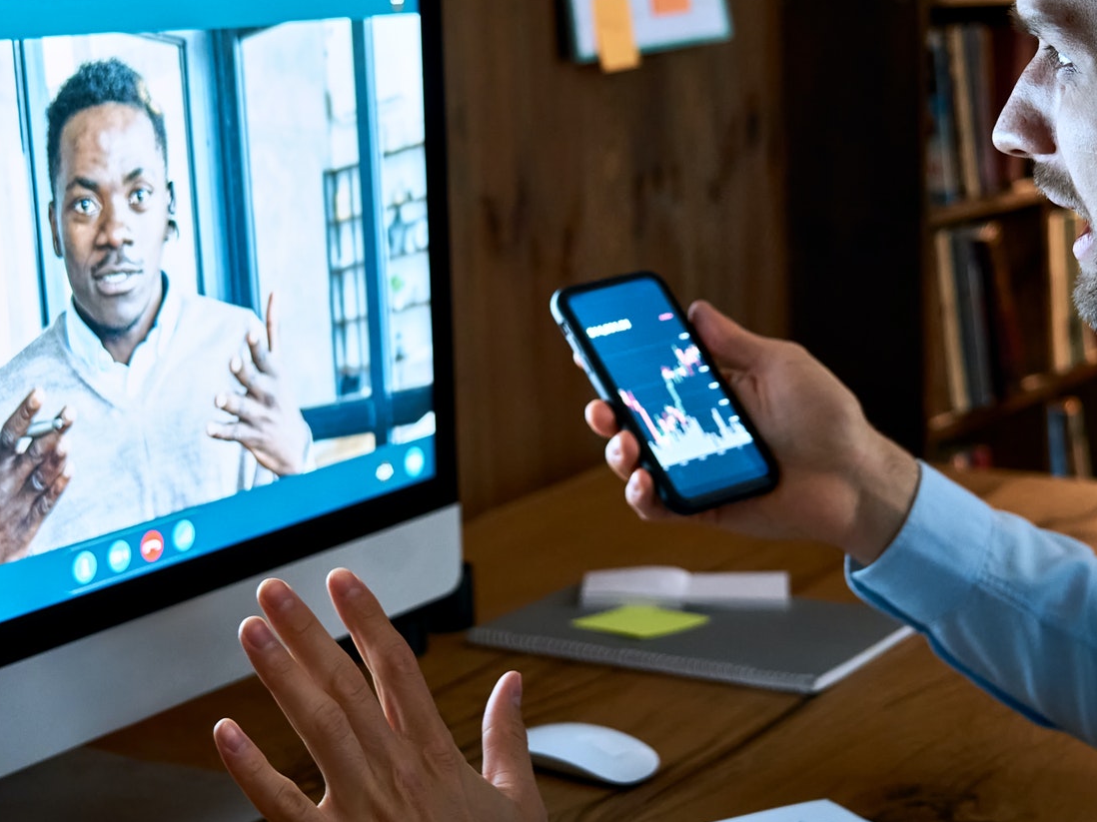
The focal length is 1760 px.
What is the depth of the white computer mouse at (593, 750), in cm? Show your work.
Edge pixels: (526, 736), (658, 767)
True size ≈ 9.0 cm
Apparent size = sqrt((658 - 526)^2 + (767 - 736)^2) = 136 px
Depth = focal length * true size / apparent size = 1760 * 9.0 / 136 = 116.5 cm
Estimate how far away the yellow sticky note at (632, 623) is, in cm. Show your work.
Edge pixels: (573, 620), (708, 620)
True size ≈ 11.0 cm
Apparent size = 708 - 573 = 135 px
Depth = focal length * true size / apparent size = 1760 * 11.0 / 135 = 143.4 cm
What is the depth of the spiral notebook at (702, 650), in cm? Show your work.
Edge pixels: (475, 627), (887, 650)
True size ≈ 32.5 cm
Apparent size = sqrt((887 - 475)^2 + (650 - 627)^2) = 413 px
Depth = focal length * true size / apparent size = 1760 * 32.5 / 413 = 138.5 cm
